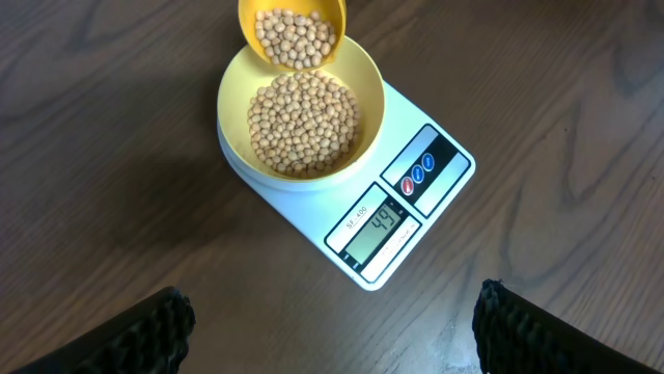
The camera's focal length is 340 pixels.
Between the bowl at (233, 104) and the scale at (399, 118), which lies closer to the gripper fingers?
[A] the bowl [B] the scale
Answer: [A] the bowl
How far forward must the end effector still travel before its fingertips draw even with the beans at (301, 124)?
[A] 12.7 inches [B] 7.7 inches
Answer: [B] 7.7 inches
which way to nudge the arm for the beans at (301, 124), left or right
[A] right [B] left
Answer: [B] left
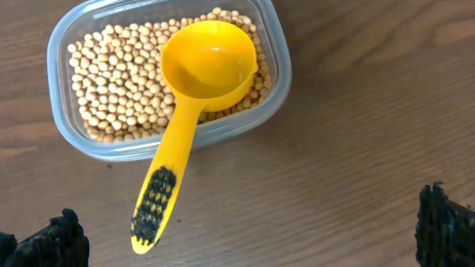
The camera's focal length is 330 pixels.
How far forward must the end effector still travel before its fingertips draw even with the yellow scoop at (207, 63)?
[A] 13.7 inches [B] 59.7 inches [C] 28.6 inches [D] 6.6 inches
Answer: [D] 6.6 inches
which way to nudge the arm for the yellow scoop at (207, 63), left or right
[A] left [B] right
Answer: [A] left
